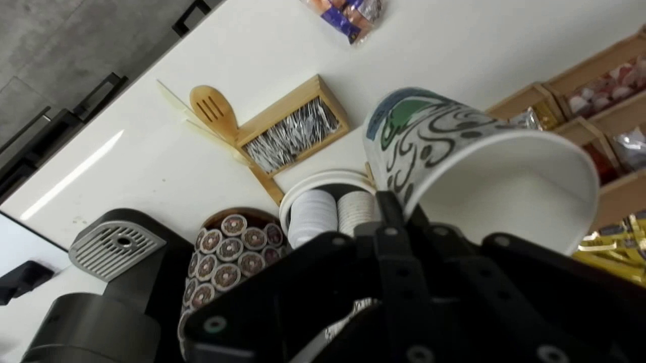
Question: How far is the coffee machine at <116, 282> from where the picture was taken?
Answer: The z-distance from the camera to the coffee machine at <116, 282> is 78.8 centimeters.

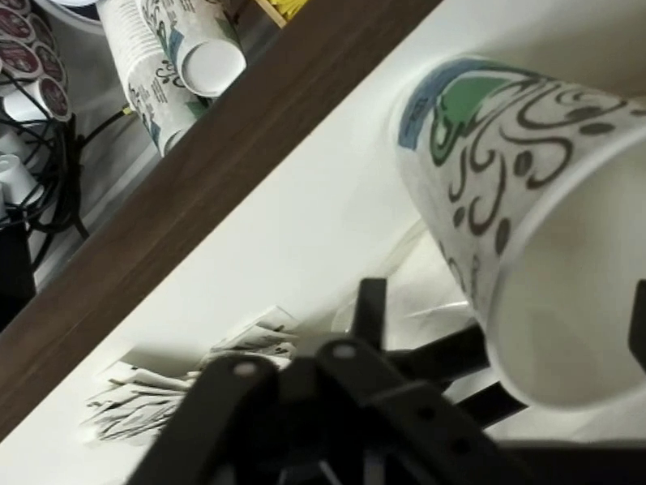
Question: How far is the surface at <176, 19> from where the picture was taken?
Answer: The z-distance from the camera to the surface at <176, 19> is 55.6 centimeters.

